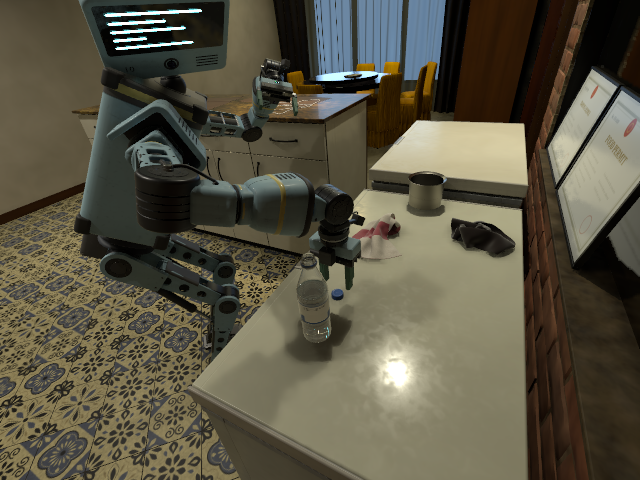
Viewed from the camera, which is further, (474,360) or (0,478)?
(0,478)

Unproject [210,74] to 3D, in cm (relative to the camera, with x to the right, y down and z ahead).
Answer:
(-168.3, -254.4, 482.7)

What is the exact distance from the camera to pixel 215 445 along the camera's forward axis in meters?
1.20

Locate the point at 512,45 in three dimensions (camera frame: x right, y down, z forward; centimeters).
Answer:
(129.0, -130.3, 210.5)

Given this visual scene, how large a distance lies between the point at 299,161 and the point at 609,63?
1.25 metres

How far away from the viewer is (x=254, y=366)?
648mm

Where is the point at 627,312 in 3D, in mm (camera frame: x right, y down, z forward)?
(578, 136, 590)

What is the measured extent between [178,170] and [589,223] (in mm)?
868

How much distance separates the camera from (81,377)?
1.51m

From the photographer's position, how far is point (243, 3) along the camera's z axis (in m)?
5.14

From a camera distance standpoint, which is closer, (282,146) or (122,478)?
(122,478)

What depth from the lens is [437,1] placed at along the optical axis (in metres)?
4.78

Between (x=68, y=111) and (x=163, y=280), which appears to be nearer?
(x=163, y=280)

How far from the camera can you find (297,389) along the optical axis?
0.60 m

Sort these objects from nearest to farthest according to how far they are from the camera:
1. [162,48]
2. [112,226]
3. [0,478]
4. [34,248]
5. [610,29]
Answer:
[162,48] → [112,226] → [610,29] → [0,478] → [34,248]

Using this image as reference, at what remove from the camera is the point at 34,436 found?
4.225 feet

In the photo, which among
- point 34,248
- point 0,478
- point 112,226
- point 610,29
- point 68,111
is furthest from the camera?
point 68,111

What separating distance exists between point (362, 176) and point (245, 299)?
1.10m

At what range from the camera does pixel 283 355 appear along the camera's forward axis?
2.182 feet

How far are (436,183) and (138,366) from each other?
1.60 meters

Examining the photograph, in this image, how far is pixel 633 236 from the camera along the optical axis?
627 millimetres

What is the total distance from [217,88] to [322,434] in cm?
549.1

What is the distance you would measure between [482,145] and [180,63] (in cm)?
126.5
